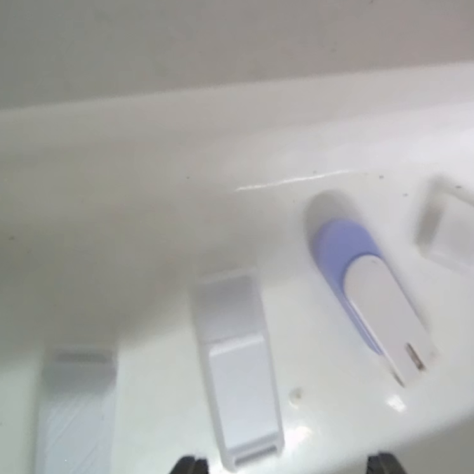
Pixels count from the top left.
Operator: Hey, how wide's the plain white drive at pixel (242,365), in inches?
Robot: 0.8 in
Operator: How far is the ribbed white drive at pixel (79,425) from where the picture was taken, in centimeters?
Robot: 11.7 cm
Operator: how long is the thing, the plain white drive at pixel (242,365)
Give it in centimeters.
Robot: 5.7 cm
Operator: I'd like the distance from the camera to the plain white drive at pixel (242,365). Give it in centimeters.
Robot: 12.8 cm
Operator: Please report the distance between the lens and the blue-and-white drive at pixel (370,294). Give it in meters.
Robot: 0.134 m
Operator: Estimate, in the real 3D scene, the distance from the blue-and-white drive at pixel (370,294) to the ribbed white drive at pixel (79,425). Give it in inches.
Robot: 3.6 in
